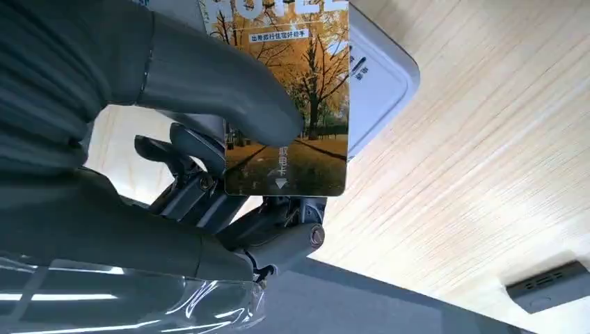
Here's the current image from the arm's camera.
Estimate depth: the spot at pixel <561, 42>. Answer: 5.4 inches.
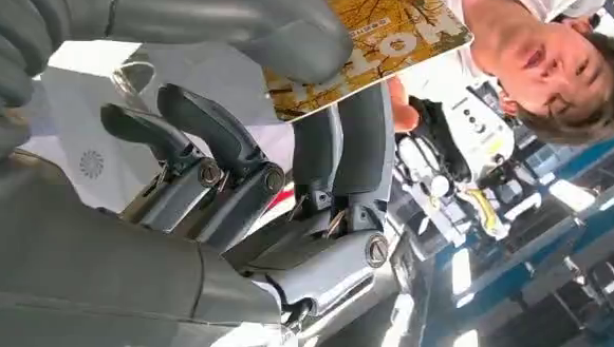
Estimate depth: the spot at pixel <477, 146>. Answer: 75.2 inches.
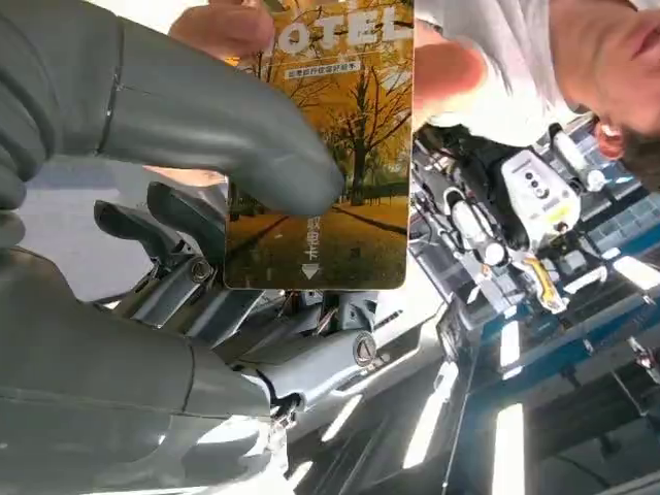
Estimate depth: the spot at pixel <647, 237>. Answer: 157.6 inches.
